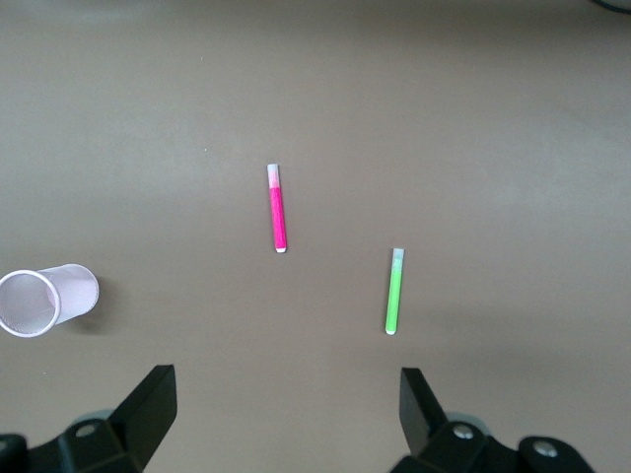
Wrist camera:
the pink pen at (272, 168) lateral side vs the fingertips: left
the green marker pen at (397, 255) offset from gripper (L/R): 13.5 centimeters right
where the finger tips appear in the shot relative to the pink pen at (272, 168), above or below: below
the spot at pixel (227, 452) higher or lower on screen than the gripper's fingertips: lower
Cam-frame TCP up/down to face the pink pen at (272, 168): up
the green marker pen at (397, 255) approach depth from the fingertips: 41.4 centimeters
